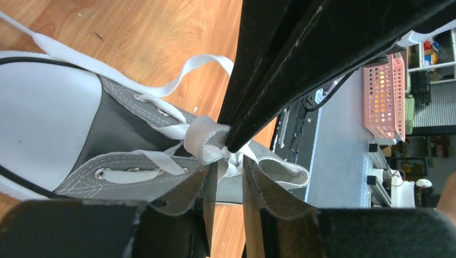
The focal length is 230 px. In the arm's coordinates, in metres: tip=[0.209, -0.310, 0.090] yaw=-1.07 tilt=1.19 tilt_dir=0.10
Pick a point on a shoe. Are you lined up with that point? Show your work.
Shoe: pixel (100, 142)
Where the gripper would land if it went straight down: (164, 158)
Error right in the picture: about -0.066 m
Error up in the picture: about 0.007 m
Picture right, in the arm's axes = (cos(yaw), sin(yaw)) = (cos(-1.07), sin(-1.07)) = (0.480, -0.877)
Picture up, in the arm's axes = (-sin(yaw), cos(yaw)) = (0.877, 0.480)
Move = error right * picture right + error up * picture up = -0.066 * (0.480, -0.877) + 0.007 * (0.877, 0.480) = (-0.026, 0.061) m
Target = tip + move = (0.209, -0.310) + (-0.026, 0.061) = (0.183, -0.249) m
Distance to move = sqrt((-0.026)^2 + 0.061^2) = 0.066 m
Lined up (within 0.02 m)? 0.066 >= 0.02, so no
